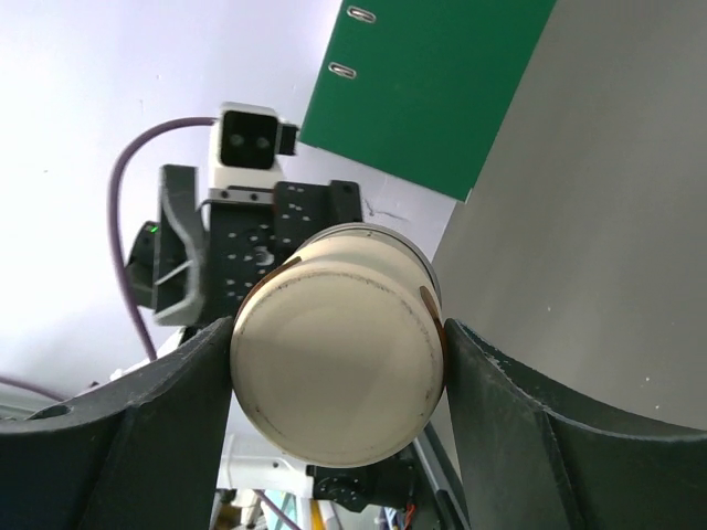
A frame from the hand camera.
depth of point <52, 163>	69.7 centimeters
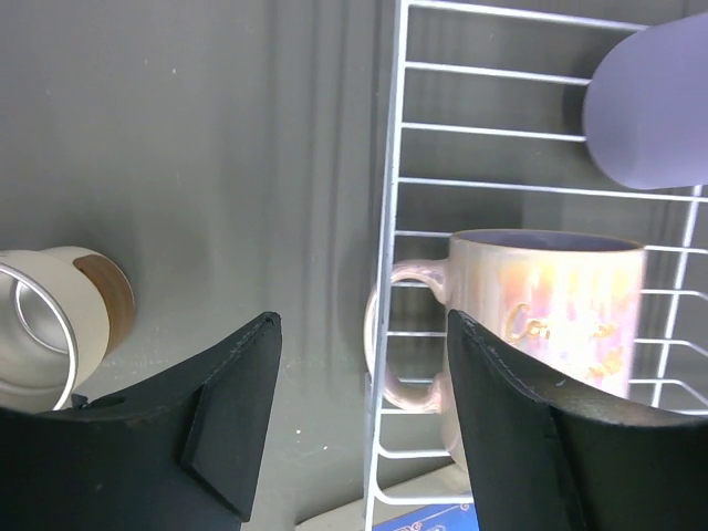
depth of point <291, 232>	25.4 centimeters
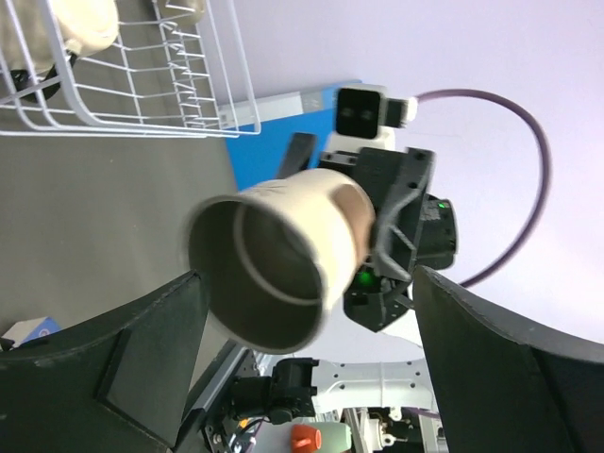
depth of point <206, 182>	65.8 centimeters
